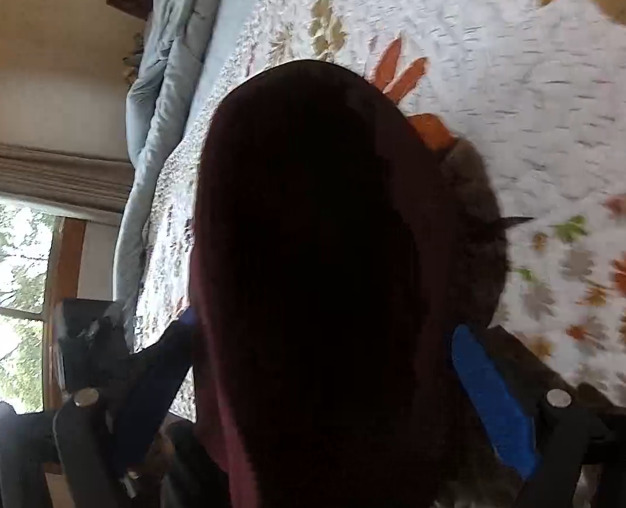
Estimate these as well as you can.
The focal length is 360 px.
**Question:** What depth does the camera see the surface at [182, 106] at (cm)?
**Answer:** 97.1 centimetres.

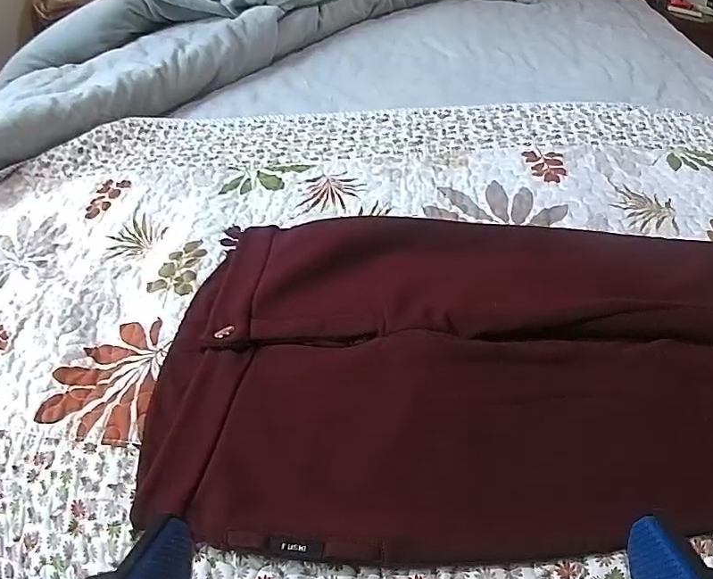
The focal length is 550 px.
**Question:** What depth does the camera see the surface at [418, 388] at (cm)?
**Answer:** 37.4 centimetres.

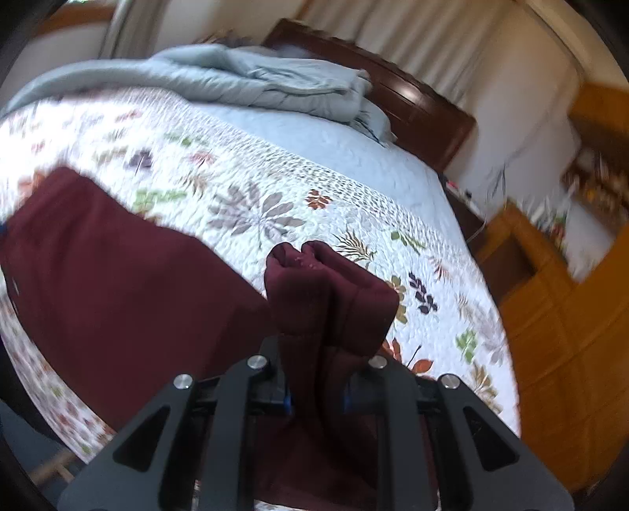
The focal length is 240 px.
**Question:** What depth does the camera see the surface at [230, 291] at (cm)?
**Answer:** 22.4 centimetres.

